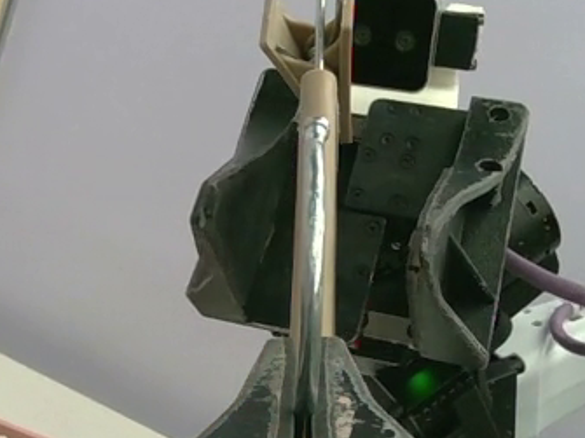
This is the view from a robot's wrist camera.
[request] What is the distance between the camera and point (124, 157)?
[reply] 90.5 centimeters.
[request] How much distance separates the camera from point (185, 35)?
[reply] 87.2 centimeters.
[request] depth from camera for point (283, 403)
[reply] 10.6 centimeters.
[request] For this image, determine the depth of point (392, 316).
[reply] 27.4 centimeters.
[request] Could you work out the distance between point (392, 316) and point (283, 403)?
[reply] 17.2 centimeters.
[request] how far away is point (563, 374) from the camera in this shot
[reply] 39.8 centimeters.
